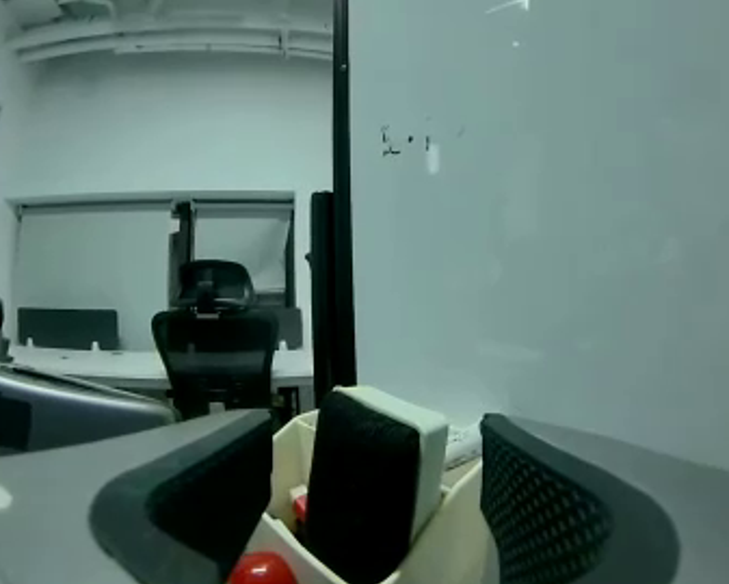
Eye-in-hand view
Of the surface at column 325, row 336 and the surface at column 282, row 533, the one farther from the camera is the surface at column 325, row 336.
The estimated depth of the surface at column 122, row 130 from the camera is 1.859 metres.
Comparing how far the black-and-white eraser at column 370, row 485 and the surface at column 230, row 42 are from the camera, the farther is the surface at column 230, row 42.
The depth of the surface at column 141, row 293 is 1.986 metres.
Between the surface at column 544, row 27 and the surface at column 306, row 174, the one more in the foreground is the surface at column 544, row 27.
